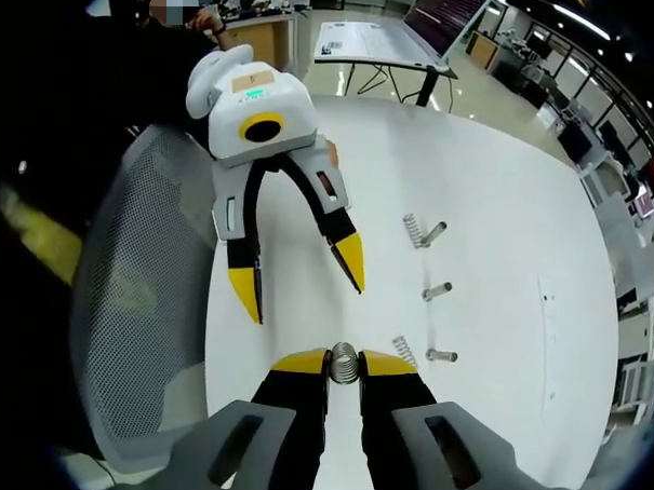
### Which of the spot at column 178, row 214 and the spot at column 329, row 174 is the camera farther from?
spot at column 178, row 214

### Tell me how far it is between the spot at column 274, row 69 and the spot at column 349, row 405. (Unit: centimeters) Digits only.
33.2

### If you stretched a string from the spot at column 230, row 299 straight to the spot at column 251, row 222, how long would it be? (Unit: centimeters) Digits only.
15.3

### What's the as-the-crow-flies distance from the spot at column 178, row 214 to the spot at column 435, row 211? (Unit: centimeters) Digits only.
38.5

